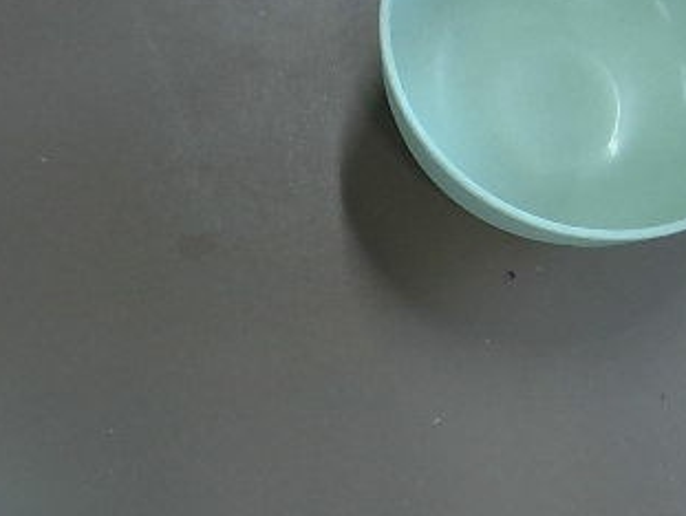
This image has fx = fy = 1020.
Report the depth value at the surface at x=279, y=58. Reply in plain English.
From the viewpoint of this photo, the surface at x=279, y=58 is 37.6 centimeters away.
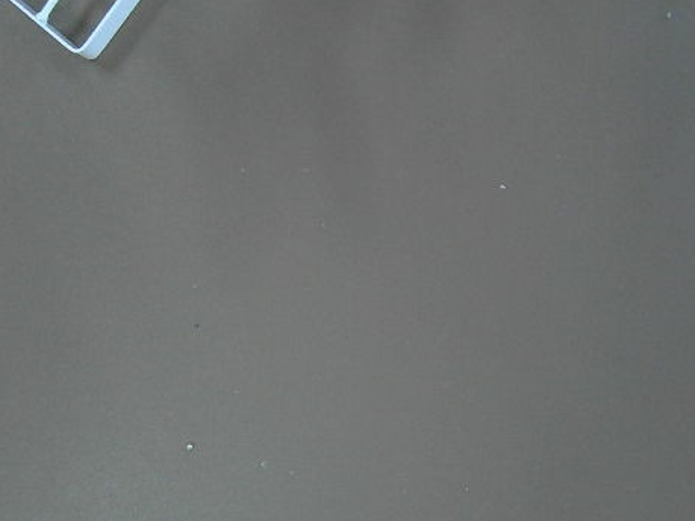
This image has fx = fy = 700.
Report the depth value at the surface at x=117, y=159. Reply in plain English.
From the viewpoint of this photo, the surface at x=117, y=159 is 35.4 centimeters away.
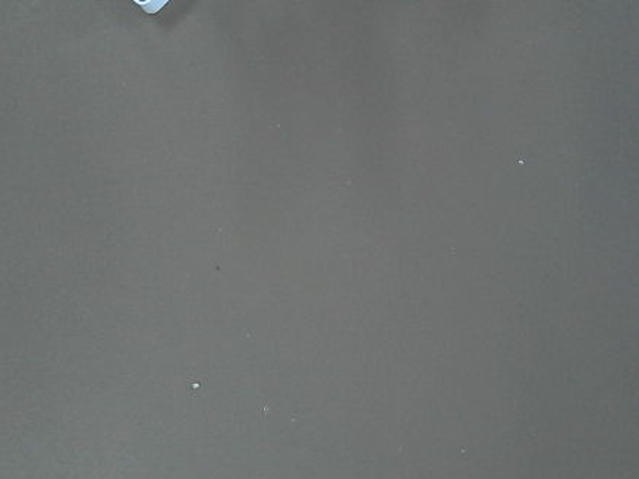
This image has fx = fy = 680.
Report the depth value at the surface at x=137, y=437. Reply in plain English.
From the viewpoint of this photo, the surface at x=137, y=437 is 35.8 centimeters away.
